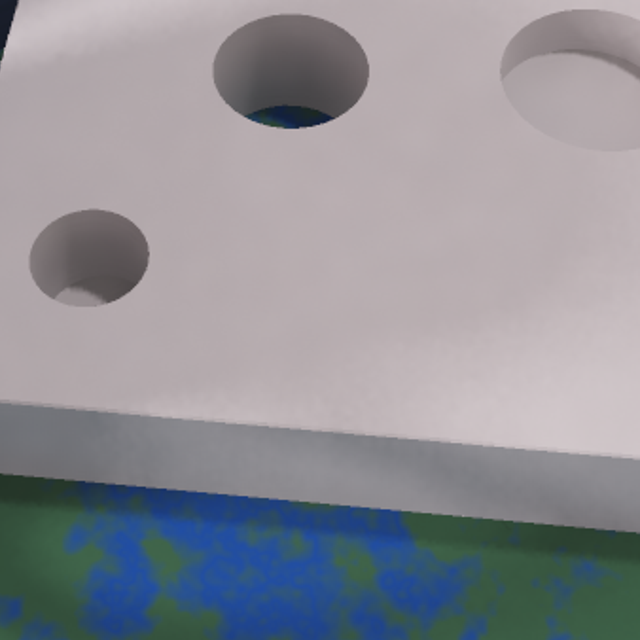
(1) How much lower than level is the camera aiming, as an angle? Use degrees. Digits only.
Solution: 57
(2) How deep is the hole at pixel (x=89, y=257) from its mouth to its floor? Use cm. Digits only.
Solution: 2.4
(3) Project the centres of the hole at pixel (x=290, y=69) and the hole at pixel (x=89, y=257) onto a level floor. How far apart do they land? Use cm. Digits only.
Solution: 6.6
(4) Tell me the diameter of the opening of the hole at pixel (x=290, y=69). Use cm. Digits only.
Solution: 3.5
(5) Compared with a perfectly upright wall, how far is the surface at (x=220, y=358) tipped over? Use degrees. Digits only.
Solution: 90
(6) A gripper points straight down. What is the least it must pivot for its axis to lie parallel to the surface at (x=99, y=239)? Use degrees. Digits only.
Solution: 0
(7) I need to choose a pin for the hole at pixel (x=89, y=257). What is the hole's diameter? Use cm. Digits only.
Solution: 2.4
